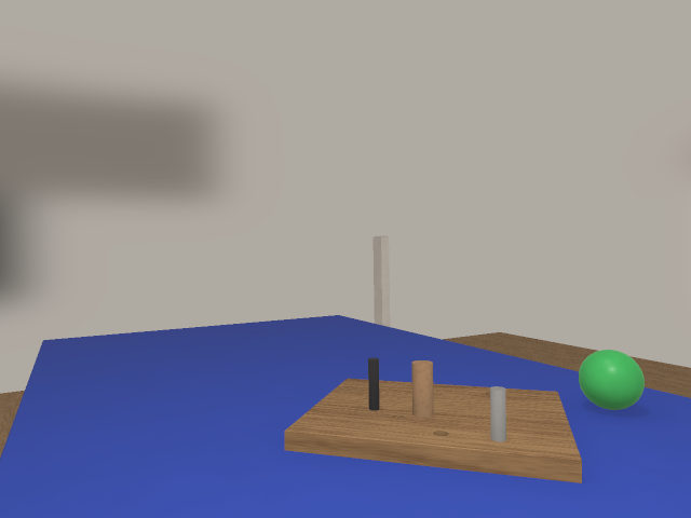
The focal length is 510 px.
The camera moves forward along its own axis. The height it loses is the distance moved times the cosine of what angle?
approximately 89 degrees
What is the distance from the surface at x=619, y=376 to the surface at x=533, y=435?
approximately 14 cm
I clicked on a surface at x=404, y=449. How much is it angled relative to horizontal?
approximately 90 degrees
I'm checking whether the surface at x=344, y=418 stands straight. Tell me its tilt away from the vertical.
approximately 90 degrees
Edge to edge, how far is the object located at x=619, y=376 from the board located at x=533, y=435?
approximately 2 cm
